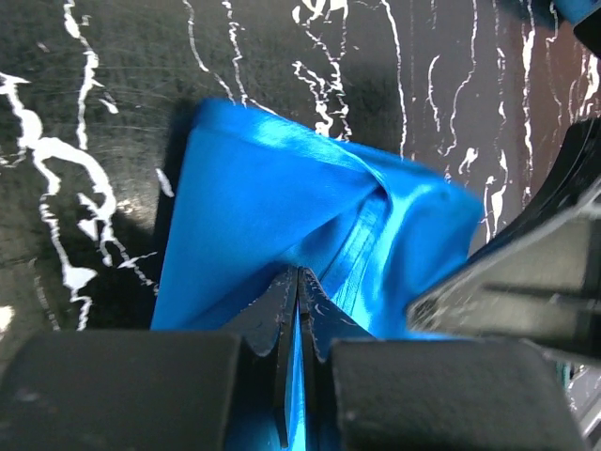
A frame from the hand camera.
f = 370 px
How far is pixel (236, 39) from me, looking through this camera? (in millimeters) 132
Distance between pixel (276, 77) and pixel (331, 305) please
(in millimeters) 92
What is the distance between the camera and pixel (276, 77)? (in millimeters) 143
what is distance of pixel (539, 25) to the camera
(in millimeters) 259
what is distance between pixel (482, 107) and pixel (519, 328)
(in millimeters) 143
